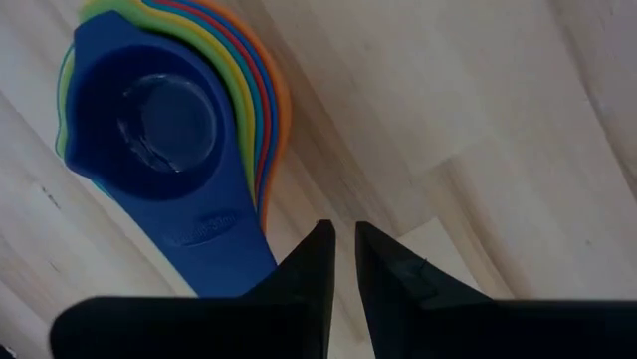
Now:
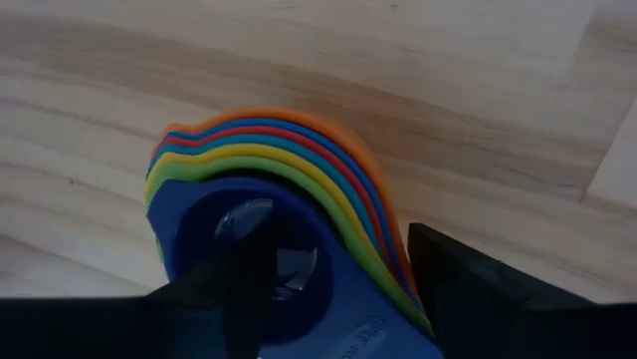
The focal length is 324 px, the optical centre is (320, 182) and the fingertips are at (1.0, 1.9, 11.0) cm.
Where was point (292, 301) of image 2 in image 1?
[163, 175]
